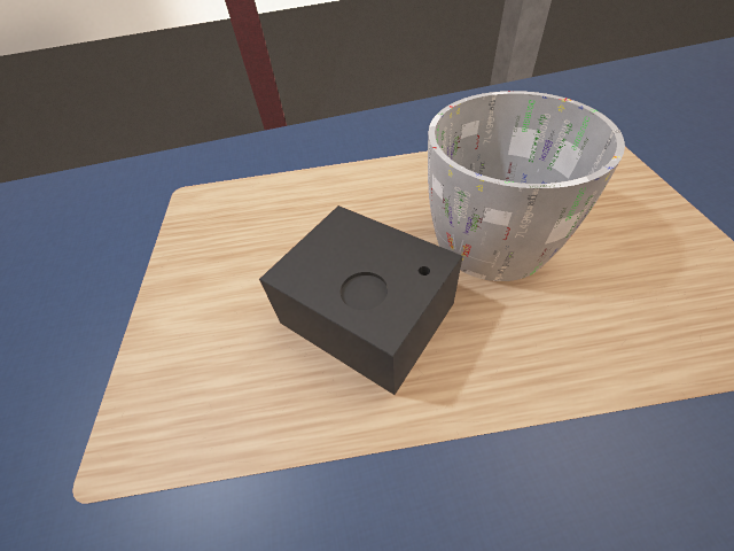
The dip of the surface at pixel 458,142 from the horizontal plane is 85 deg.
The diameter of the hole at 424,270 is 9 millimetres.
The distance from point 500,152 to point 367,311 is 223 millimetres.
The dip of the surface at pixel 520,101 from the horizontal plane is 89 deg.
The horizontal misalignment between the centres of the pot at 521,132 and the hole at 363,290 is 160 millimetres.
